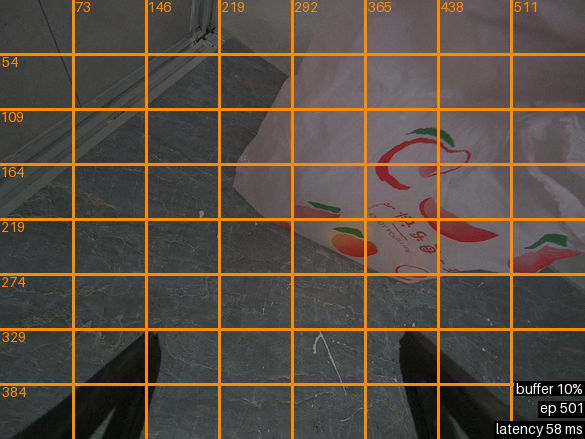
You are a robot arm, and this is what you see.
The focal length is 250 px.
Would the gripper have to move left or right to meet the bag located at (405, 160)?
right
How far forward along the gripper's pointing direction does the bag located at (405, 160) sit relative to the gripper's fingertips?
10.0 cm
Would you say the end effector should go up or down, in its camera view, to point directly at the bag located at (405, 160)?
up
